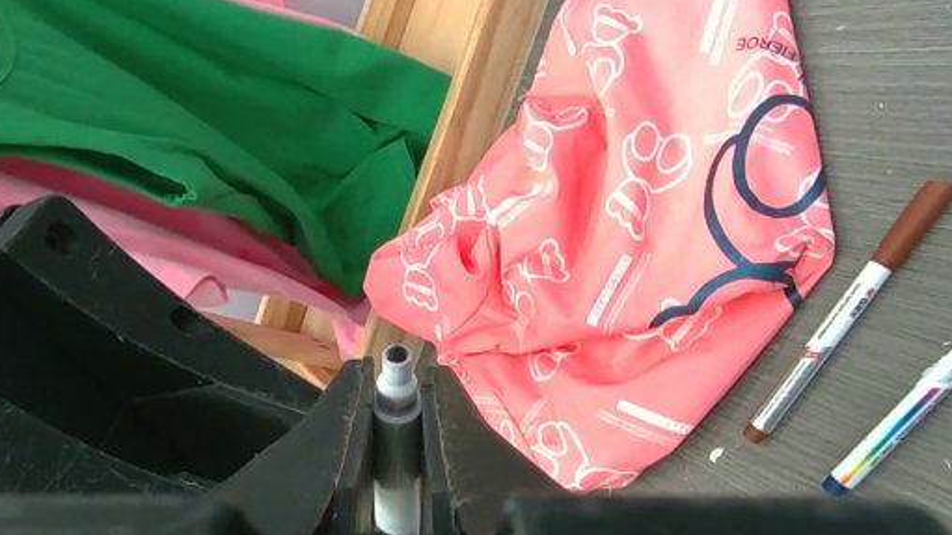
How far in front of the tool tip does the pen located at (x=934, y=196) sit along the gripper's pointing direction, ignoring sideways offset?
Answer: Looks like 14.8 cm.
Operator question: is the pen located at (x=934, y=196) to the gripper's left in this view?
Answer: no
